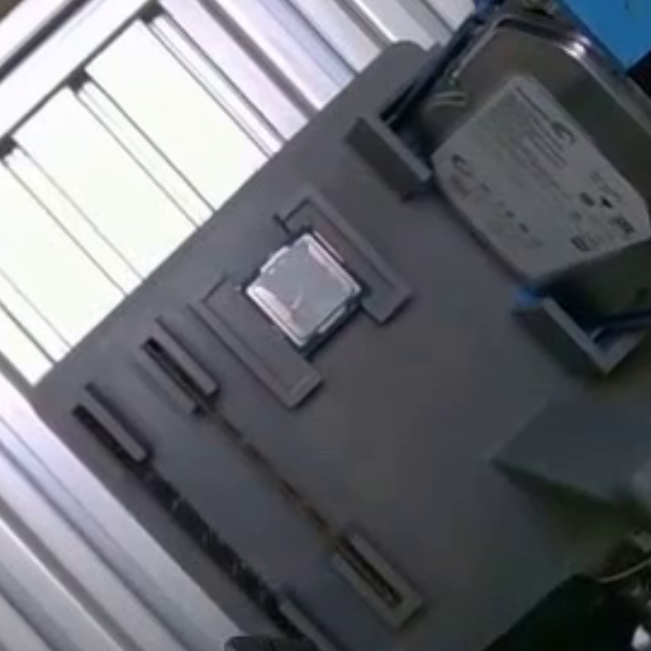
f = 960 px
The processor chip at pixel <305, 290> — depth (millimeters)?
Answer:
About 358 millimeters
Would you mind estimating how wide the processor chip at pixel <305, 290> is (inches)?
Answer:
About 1.4 inches
